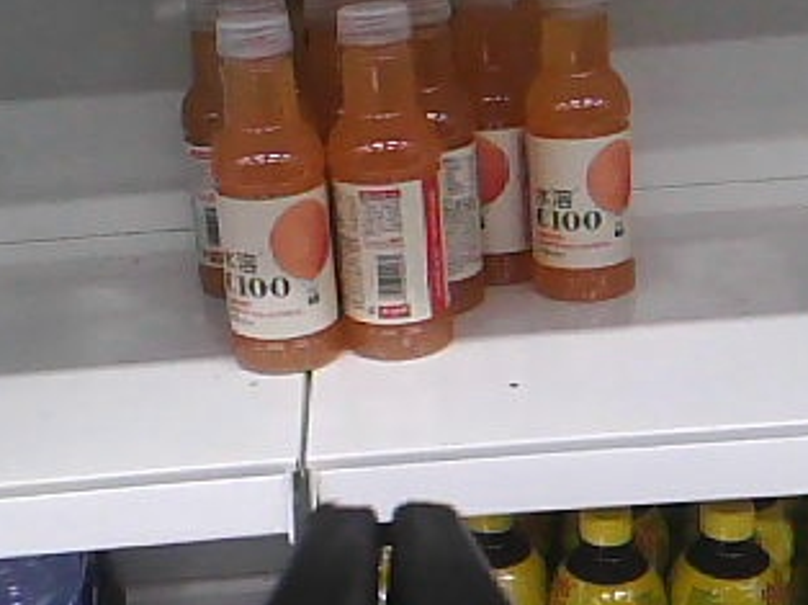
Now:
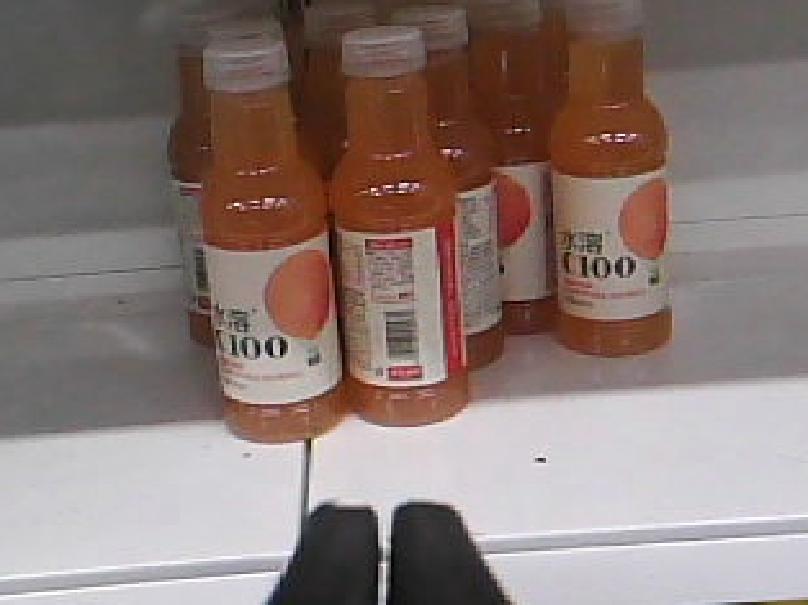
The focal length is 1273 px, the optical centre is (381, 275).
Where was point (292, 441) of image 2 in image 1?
[294, 372]
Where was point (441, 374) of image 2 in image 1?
[427, 313]
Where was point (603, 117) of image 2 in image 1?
[572, 84]
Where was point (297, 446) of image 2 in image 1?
[298, 377]
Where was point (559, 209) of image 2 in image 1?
[534, 169]
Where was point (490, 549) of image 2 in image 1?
[468, 457]
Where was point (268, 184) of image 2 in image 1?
[273, 140]
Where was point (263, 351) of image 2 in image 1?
[269, 291]
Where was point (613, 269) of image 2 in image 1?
[582, 222]
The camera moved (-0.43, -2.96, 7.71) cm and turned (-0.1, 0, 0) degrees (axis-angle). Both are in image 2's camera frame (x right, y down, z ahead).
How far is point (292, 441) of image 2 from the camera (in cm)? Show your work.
Match in image 1: (294, 372)
Lens distortion: small
Corrected for the turn = (294, 372) rotated by (0.1, 0, 0) degrees = (294, 370)
Disparity in y = 370 − 441 = -71 px
Pixels from centre = 370 − 275 = 95 px
Depth = (focal length × move down − pixels from centre × move ahead) / disparity = (1273 × (-2.96) − 95 × 7.71) / (-71) = (-3768.08 − 732.45) / (-71) = -4500.53 / (-71) = 63.4 cm
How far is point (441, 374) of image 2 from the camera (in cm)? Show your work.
Match in image 1: (427, 313)
Lens distortion: small
Corrected for the turn = (427, 313) rotated by (0.1, 0, 0) degrees = (427, 311)
Disparity in y = 311 − 374 = -63 px
Pixels from centre = 311 − 275 = 36 px
Depth = (focal length × move down − pixels from centre × move ahead) / disparity = (1273 × (-2.96) − 36 × 7.71) / (-63) = (-3768.08 − 277.56) / (-63) = -4045.64 / (-63) = 64.2 cm
